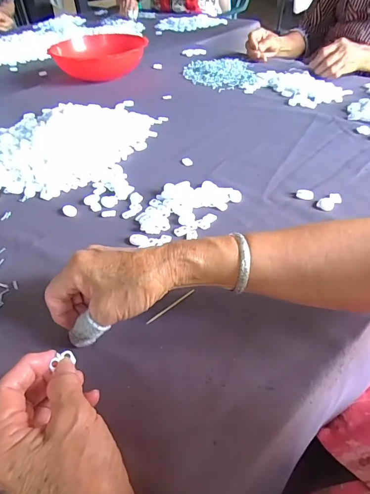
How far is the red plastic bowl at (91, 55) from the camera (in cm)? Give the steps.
Edge pixels: (47, 52), (148, 44)
Real size ≈ 25.0 cm
Apparent size = √((148 - 47)² + (52 - 44)²) = 101 px
Focal length ≈ 350 px
Depth = focal length × real size / apparent size = 350 × 25.0 / 101 = 86.6 cm
